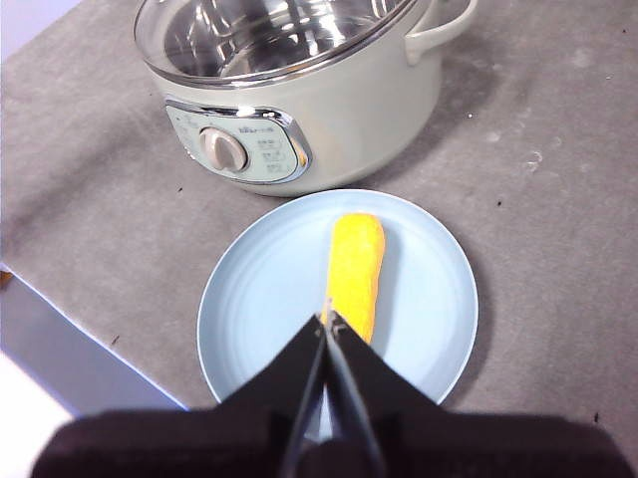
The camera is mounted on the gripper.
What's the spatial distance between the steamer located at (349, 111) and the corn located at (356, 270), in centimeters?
Approximately 11.5cm
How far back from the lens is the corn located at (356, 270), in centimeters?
Approximately 32.3cm
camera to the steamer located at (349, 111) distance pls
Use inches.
Approximately 12.7in
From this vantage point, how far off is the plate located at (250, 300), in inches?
Approximately 14.1in
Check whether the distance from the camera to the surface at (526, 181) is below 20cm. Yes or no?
No
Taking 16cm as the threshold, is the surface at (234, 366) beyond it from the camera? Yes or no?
Yes
